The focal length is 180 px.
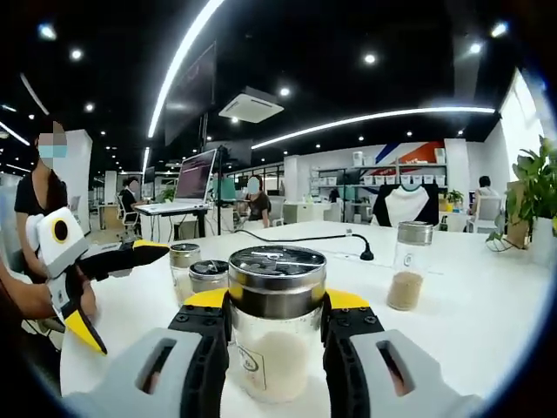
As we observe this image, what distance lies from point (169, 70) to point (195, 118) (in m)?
1.920

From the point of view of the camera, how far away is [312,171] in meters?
5.428

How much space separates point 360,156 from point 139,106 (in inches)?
222.21

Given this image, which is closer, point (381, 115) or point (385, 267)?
point (385, 267)

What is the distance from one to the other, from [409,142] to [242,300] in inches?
218.37

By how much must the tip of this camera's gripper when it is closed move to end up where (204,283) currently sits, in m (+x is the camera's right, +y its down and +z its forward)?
(-0.072, 0.008, 0.010)

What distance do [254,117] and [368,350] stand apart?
378.2 cm

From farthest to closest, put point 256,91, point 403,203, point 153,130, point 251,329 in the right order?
point 153,130, point 256,91, point 403,203, point 251,329

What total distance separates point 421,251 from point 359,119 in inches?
151.60

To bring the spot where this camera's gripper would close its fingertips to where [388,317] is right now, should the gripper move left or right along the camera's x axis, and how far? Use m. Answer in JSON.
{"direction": "right", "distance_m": 0.134}

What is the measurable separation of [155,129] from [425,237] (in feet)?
16.623

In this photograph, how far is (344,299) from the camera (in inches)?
3.43

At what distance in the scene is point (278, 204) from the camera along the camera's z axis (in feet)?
8.776

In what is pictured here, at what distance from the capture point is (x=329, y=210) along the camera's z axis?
389.8cm

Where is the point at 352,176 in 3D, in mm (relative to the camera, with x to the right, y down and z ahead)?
(1537, -665, 3505)

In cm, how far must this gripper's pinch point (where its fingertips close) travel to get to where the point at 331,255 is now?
36.1

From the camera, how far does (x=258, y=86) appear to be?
2757 mm

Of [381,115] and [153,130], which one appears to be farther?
[153,130]

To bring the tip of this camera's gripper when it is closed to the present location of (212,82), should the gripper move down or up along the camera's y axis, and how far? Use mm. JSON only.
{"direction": "up", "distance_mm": 528}

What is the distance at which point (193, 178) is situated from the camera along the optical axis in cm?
78.6

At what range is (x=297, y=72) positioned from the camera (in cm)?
236.4

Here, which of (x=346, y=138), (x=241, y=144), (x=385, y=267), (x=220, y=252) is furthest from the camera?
(x=346, y=138)

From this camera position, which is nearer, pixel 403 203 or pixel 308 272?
pixel 308 272

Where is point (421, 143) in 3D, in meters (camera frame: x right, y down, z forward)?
(3.854, -1.747, 3.532)

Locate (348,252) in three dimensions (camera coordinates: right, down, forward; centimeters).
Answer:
(20.1, 12.1, 47.9)

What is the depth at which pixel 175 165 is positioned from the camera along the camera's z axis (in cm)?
498.3

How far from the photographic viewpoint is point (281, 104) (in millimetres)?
3384
